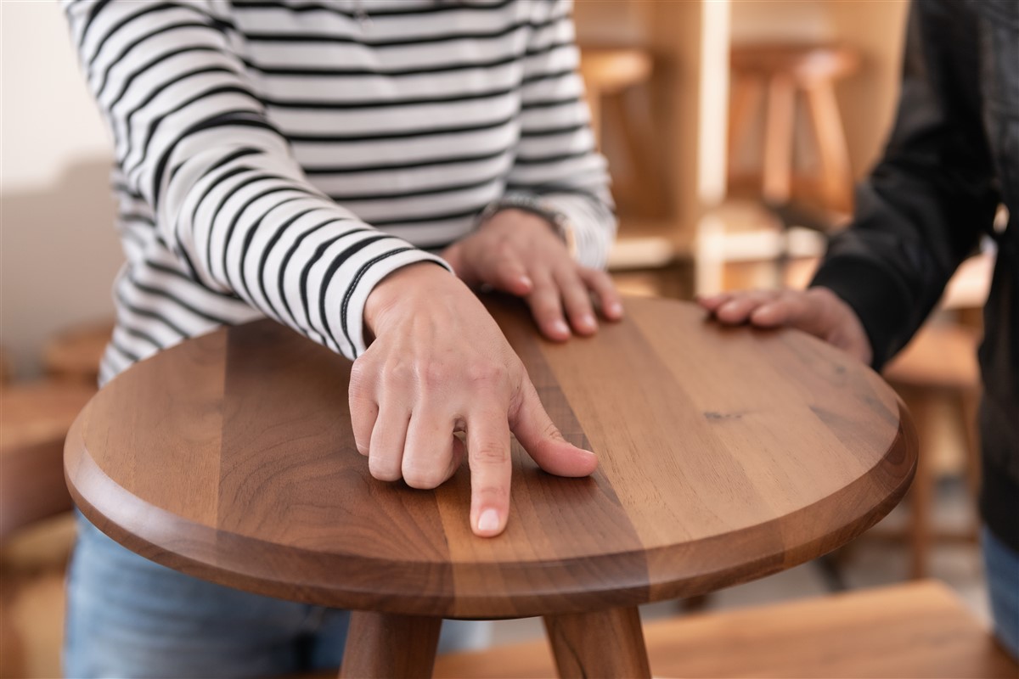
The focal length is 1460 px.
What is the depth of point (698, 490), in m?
0.852
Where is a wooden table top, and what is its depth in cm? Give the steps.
Pixel: (566, 542)
Opposite edges: (71, 481), (915, 457)
Apparent size = sqrt((915 - 71)^2 + (481 - 457)^2) = 844 px
Real size: about 50.0 cm
Distance from the camera = focal length * real size / apparent size = 1460 * 50.0 / 844 = 86.5 cm
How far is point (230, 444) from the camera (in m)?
0.895
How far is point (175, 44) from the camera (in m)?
1.020
